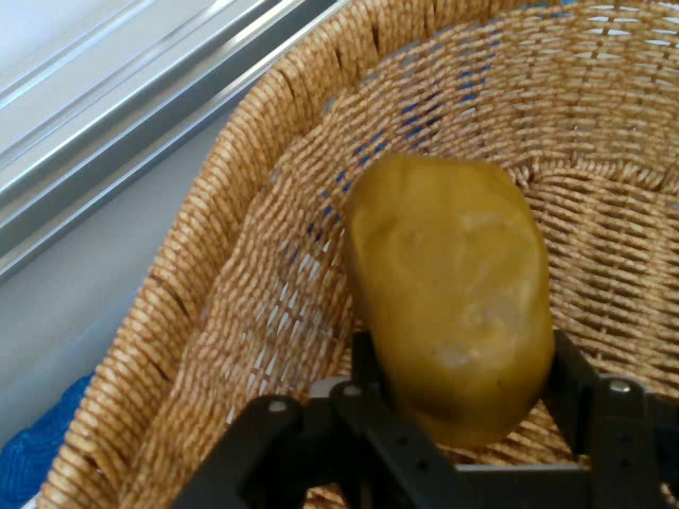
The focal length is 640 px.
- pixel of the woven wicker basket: [256, 266]
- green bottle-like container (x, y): green bottle-like container not visible
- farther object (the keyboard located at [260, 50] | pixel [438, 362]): not in frame
